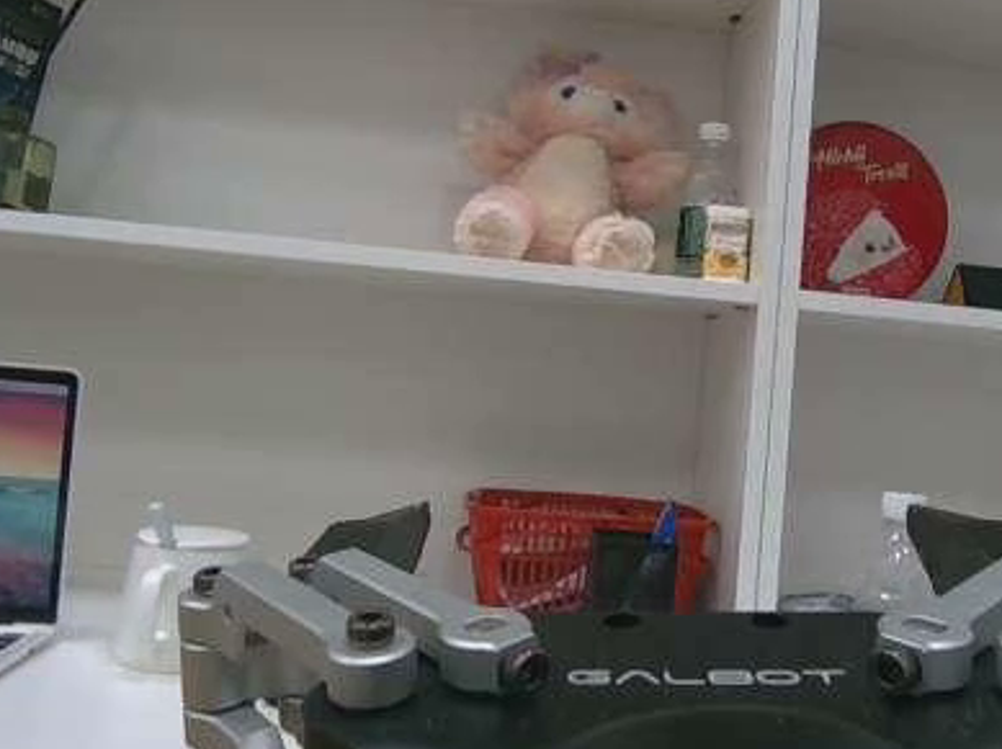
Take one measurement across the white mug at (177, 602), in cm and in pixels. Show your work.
Real span ≈ 10.4 cm
Endpoints: (161, 669), (196, 527)
Span in the image = √((196 - 161)² + (669 - 527)²) = 146 px
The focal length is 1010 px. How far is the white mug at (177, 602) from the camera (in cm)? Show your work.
Distance = focal length · real span / span in the image = 1010 · 10.4 / 146 = 71.9 cm
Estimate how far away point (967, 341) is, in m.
1.138
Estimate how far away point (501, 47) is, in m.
1.173
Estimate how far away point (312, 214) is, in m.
1.132
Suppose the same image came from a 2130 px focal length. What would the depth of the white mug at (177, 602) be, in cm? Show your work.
Distance = focal length · real span / span in the image = 2130 · 10.4 / 146 = 151.7 cm
